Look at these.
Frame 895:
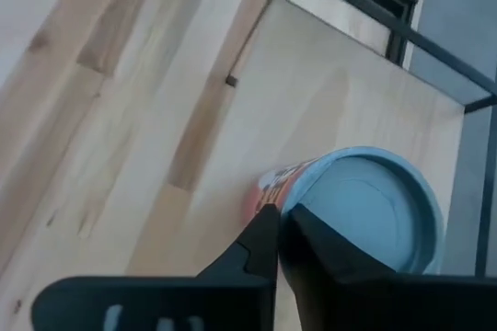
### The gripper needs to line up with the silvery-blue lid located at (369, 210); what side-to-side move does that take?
Roughly 3.8 cm to the right.

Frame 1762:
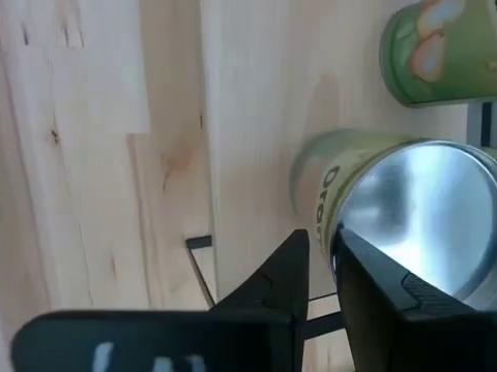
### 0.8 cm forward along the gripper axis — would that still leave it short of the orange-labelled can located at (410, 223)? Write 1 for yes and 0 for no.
1

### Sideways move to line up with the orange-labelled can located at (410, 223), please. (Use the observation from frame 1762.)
It's 3.5 cm to the right.

